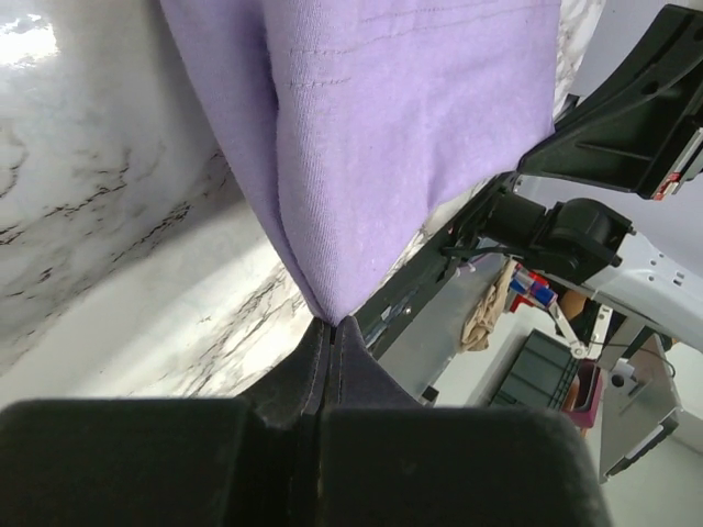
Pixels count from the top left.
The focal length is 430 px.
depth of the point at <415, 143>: 0.195m
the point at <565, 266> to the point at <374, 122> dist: 0.368m
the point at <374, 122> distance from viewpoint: 0.171m
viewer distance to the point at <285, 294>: 0.239m
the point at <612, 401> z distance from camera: 0.918m
